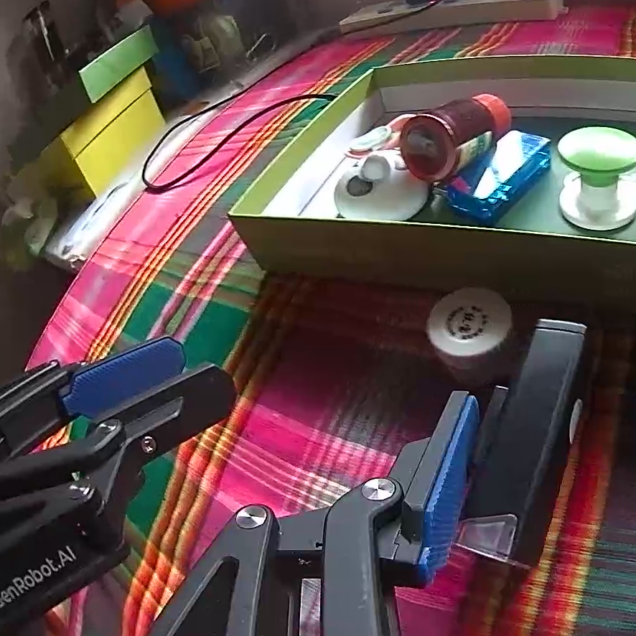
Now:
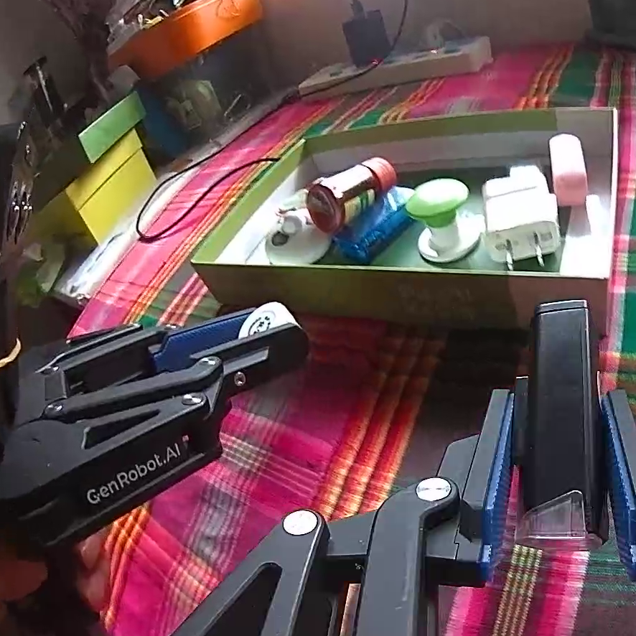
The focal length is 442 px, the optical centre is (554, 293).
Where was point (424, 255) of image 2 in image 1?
[570, 220]
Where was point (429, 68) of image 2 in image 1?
[500, 10]
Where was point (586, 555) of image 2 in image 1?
out of view
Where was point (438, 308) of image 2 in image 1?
[631, 293]
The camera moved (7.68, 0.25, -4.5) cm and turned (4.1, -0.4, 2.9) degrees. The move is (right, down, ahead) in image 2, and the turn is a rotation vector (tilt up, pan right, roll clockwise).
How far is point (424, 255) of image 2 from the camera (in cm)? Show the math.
Same point in image 1: (570, 220)
Lens distortion: small
Corrected for the turn = (570, 220) rotated by (-4.1, 0.4, -2.9) degrees = (570, 251)
Shift in x = 570 - 424 = 146 px
Pixels from centre = 570 - 554 = 16 px
Depth = (focal length × move right - pixels from centre × move ahead) / shift = (442 × 7.68 - 16 × (-4.5)) / 146 = (3394.56 - (-72)) / 146 = 3466.56 / 146 = 23.7 cm
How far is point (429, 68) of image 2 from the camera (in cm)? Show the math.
Same point in image 1: (500, 10)
Lens distortion: too large to triangulate
Depth by eye ≈ 44.8 cm
